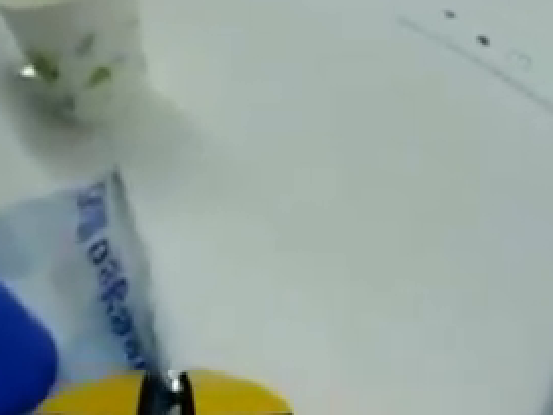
- Please report the distance between the lens and the spot at (3,140). Measure in centimeters.
- about 20.0 cm
- What's the camera's distance to the spot at (464,96)? Measure in centimeters.
- about 23.0 cm
- Report the depth value at the spot at (406,231). Measure in centimeters.
- about 18.0 cm
- Estimate the camera's range to the spot at (290,175). Measure in centimeters.
- about 19.4 cm
